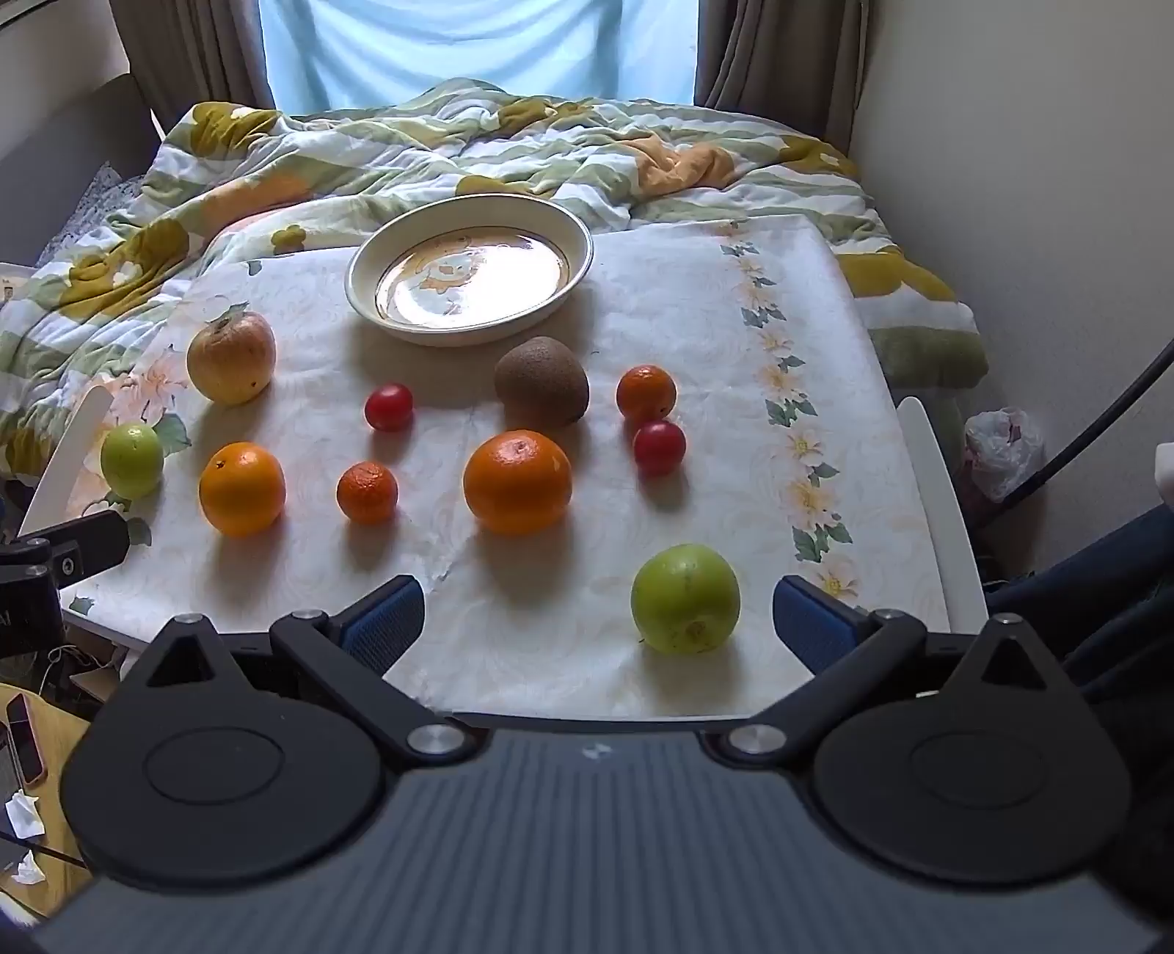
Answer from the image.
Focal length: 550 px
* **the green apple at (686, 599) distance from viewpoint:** 0.233 m
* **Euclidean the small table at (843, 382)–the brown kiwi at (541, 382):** 0.216 m
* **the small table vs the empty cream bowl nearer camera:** the small table
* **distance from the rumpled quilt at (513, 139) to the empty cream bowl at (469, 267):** 0.809 m
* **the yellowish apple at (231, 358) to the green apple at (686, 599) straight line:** 0.329 m
